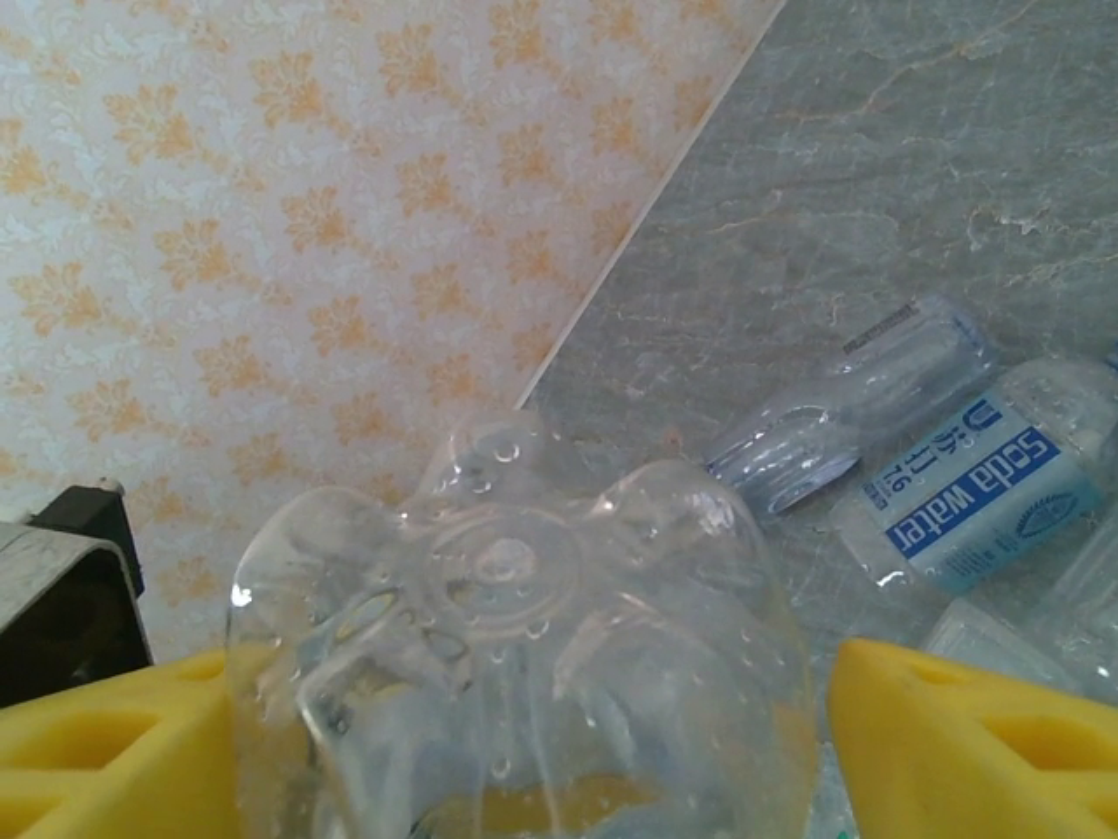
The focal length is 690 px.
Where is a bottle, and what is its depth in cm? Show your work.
Location: (914, 362)
Opposite edges: (824, 368), (875, 446)
Span in pixels = √((875 − 824)² + (446 − 368)²) = 93 px
Real span ≈ 4.8 cm
Distance = focal length × real span ÷ span in pixels = 690 × 4.8 ÷ 93 = 35.6 cm
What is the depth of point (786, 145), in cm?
51.6
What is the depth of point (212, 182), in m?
0.495
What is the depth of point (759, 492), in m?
0.388
